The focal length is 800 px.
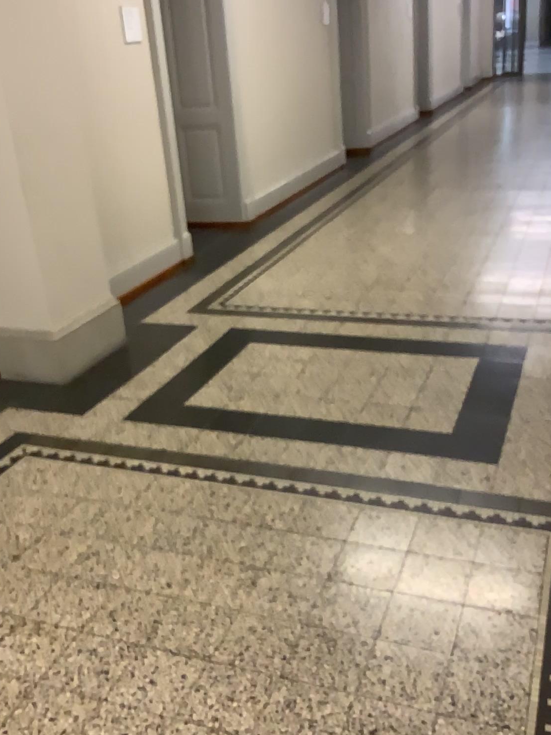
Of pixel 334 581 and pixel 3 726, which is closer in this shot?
pixel 3 726

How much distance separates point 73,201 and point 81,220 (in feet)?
0.34

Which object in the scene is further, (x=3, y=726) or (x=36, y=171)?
(x=36, y=171)

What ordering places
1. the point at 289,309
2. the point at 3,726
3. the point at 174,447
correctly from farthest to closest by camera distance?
the point at 289,309
the point at 174,447
the point at 3,726

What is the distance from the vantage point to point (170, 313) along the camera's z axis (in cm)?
483

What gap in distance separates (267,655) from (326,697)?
21cm

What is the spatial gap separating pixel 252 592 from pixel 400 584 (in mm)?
441

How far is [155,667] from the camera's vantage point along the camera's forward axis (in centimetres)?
213

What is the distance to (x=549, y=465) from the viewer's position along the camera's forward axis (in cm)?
293

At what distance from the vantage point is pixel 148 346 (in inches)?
172

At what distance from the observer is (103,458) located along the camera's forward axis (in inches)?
127

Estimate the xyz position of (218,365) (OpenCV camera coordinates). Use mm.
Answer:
(-286, -10, 4046)

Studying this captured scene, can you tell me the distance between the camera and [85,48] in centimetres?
417

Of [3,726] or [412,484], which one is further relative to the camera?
[412,484]

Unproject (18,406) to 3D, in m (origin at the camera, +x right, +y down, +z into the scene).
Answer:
(-1.21, 0.18, 3.76)

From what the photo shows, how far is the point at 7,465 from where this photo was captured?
10.6 ft

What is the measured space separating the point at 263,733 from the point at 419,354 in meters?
2.43

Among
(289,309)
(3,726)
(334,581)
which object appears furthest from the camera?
(289,309)

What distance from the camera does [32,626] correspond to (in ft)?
7.56

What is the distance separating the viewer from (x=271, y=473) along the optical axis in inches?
119

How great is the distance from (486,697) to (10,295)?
114 inches

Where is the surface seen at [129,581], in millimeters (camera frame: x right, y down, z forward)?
(-449, 658, 2467)

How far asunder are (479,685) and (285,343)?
8.20 ft
